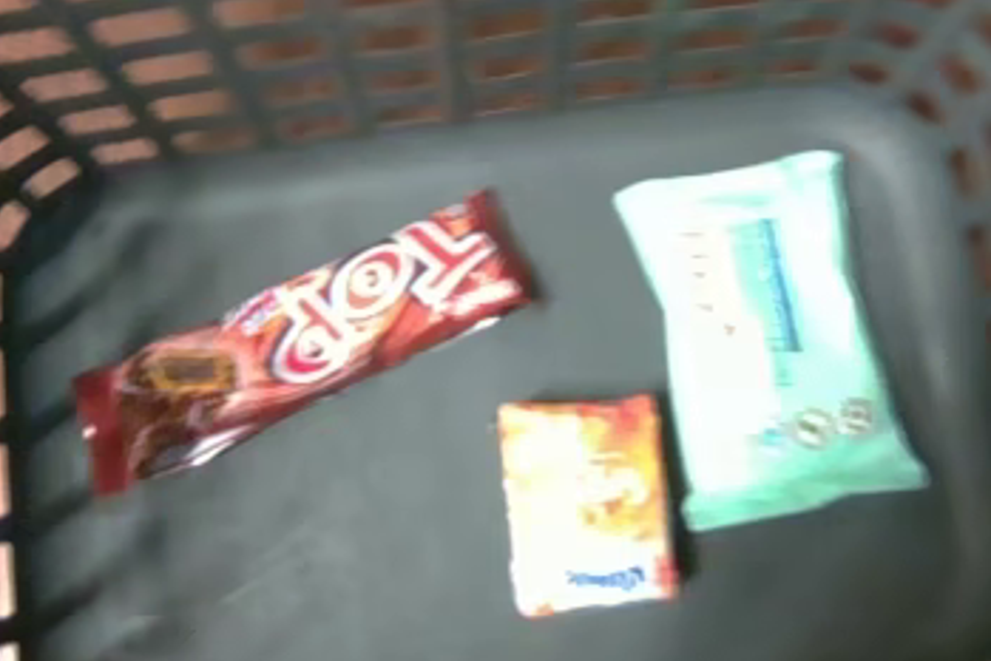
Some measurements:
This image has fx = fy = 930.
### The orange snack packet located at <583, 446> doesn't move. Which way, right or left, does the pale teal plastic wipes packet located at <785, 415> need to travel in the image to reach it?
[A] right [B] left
[B]

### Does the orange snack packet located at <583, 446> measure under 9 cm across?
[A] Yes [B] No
[A]

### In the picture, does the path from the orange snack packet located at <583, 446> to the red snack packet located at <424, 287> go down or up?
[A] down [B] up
[B]

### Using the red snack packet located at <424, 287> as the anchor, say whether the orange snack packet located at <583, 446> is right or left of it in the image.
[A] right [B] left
[A]

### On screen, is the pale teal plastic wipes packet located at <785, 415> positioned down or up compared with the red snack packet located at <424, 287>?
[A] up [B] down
[B]

